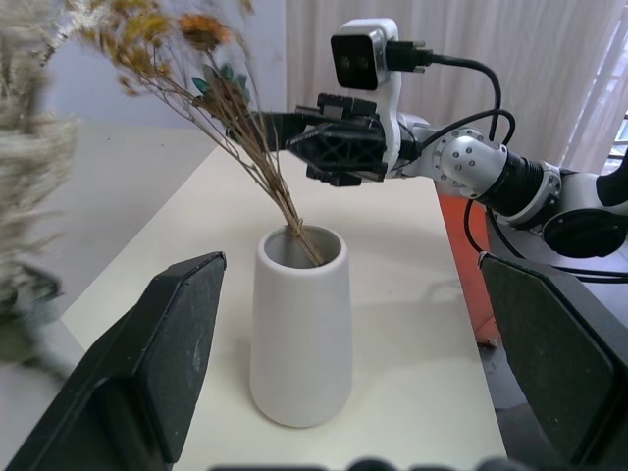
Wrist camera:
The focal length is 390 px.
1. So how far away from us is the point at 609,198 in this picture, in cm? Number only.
32.0
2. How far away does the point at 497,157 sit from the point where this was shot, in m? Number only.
0.343
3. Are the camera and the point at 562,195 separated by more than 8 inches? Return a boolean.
true
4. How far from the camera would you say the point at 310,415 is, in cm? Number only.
27.4
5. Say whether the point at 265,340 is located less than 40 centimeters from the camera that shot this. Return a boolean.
true
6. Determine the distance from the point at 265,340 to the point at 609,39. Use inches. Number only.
52.2
